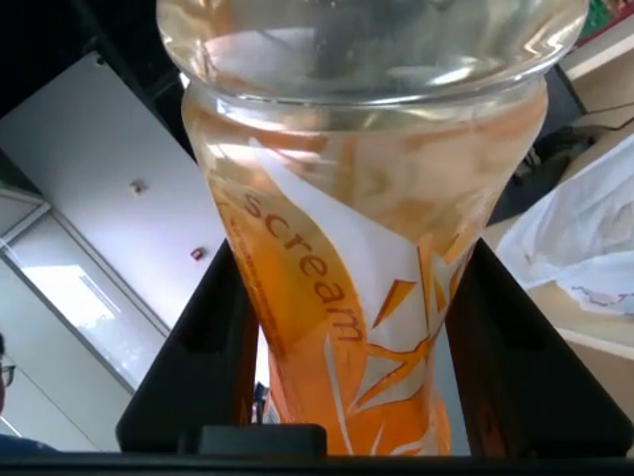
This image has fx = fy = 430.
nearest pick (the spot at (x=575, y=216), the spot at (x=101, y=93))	spot at (x=575, y=216)
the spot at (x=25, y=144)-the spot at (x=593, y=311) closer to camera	spot at (x=593, y=311)
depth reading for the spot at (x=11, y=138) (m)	3.98
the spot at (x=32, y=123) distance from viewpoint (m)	4.02
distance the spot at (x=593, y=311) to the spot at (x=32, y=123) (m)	4.76
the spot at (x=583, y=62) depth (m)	0.71
